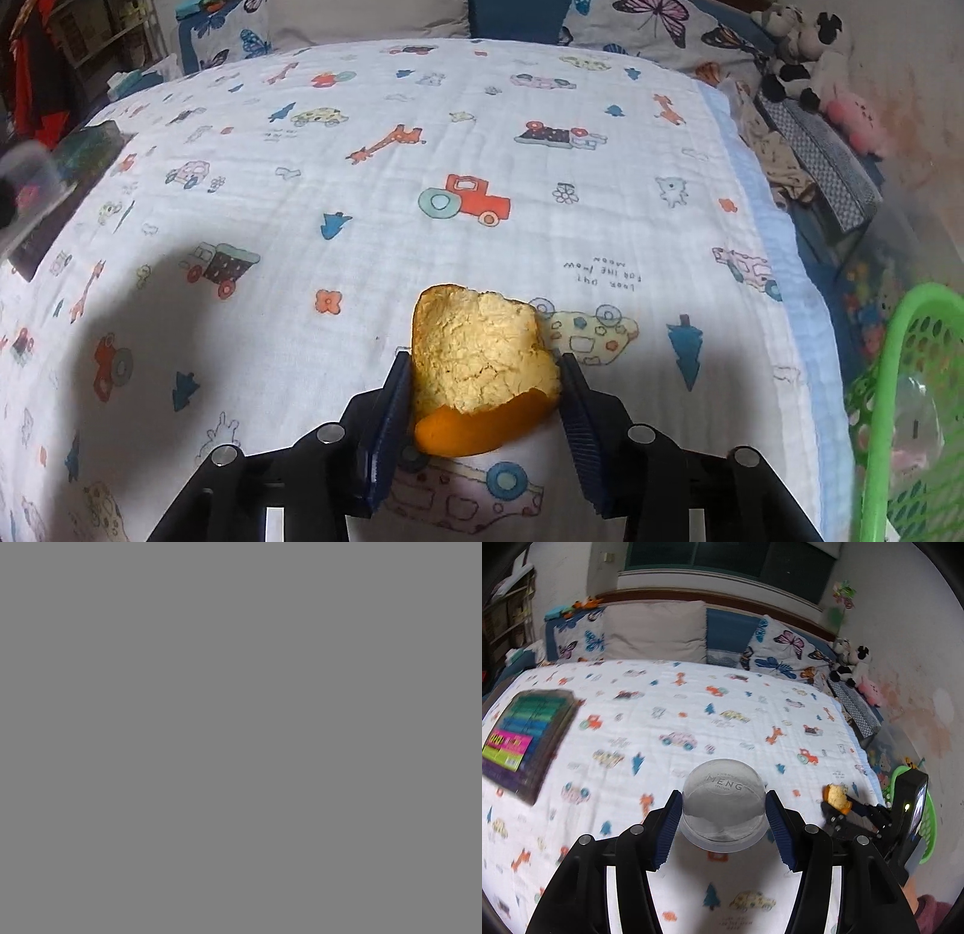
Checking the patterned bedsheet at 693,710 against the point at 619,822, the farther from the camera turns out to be the patterned bedsheet at 693,710.
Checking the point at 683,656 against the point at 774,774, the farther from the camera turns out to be the point at 683,656.
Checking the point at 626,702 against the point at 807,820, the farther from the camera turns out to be the point at 626,702.
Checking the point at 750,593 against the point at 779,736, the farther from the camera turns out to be the point at 750,593.
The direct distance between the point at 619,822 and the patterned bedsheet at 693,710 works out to 21.4 cm.
